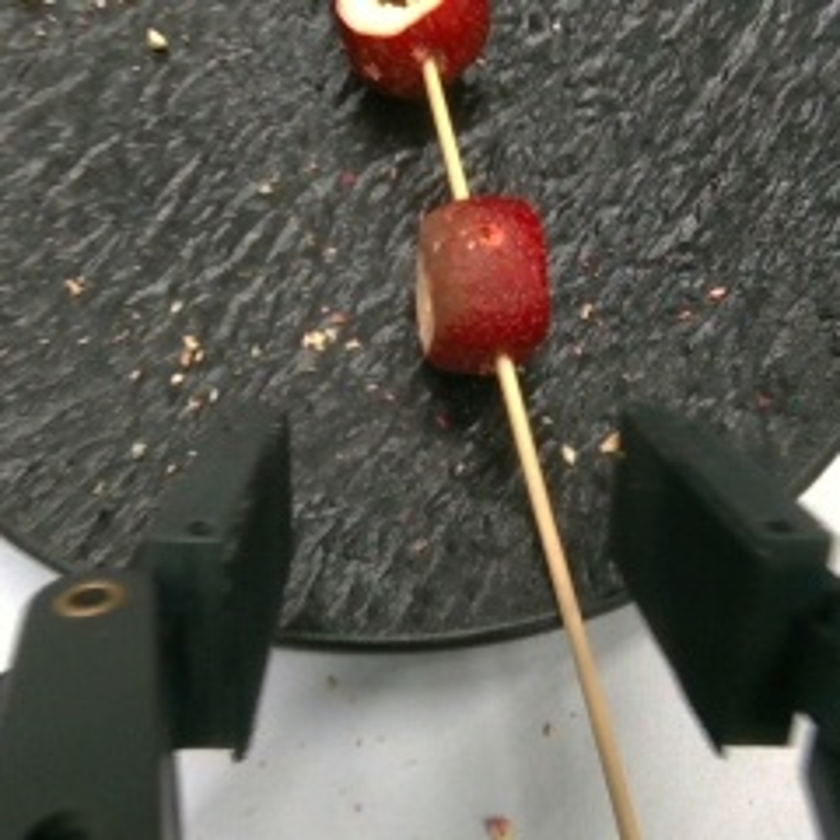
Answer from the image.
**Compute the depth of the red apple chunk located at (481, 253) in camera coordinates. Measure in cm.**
11.8 cm

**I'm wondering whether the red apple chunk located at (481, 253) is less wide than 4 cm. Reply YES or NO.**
YES

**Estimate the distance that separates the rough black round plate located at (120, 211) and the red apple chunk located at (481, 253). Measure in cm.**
7.4 cm

